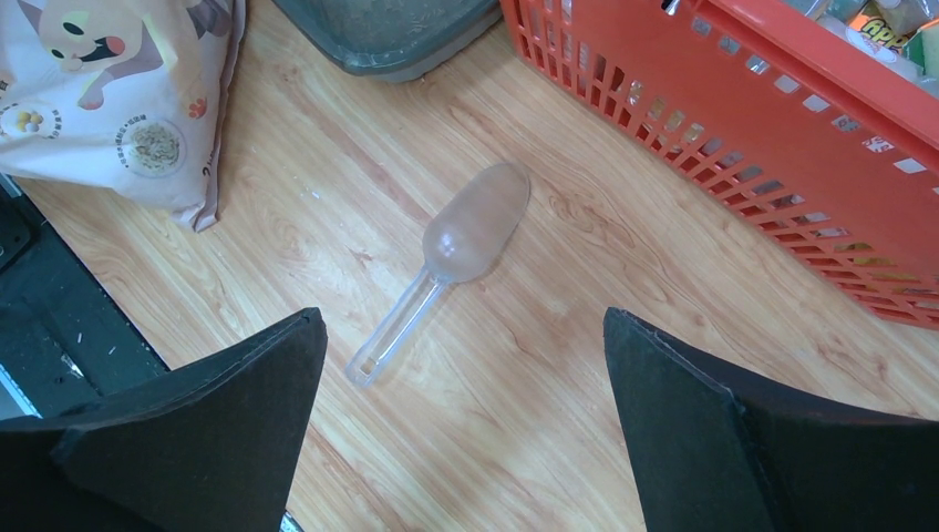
jaw tip to the pinkish-cream litter bag near x=115, y=65 distance ... 38.5cm
required lateral move for the scoop near x=471, y=227 ... right
approach-axis distance from fingertips to the scoop near x=471, y=227 ... 19.8cm
